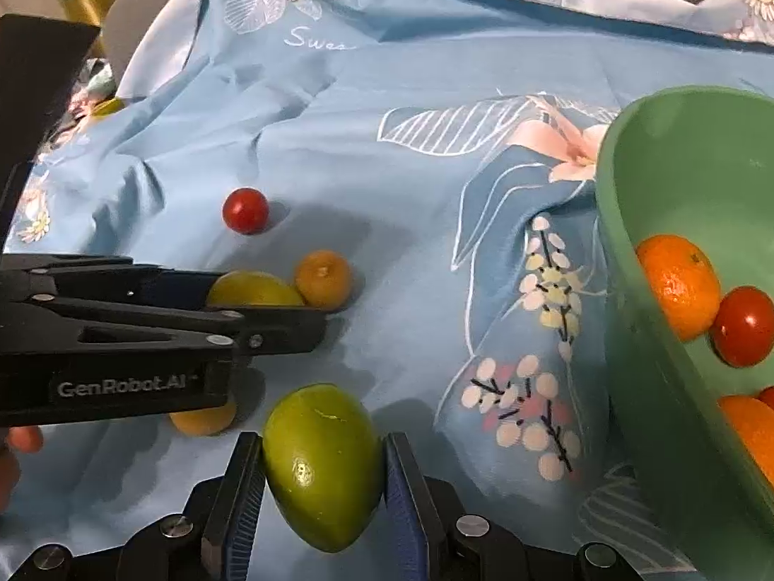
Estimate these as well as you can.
### I'm trying to tell which is farther from the camera, the green bowl at (673, 180) or the pale blue flowered cloth at (418, 123). Tell me briefly.
The more distant is the pale blue flowered cloth.

### Determine whether the green fruit at (324, 461) or the red tomato at (245, 209) is closer to the camera. Tell me briefly.
The green fruit, it seems.

### Before I do anything, I need to know how wide the green fruit at (324, 461) is. (Unit: millimeters) Tell me briefly.
That'd be about 30 millimetres.

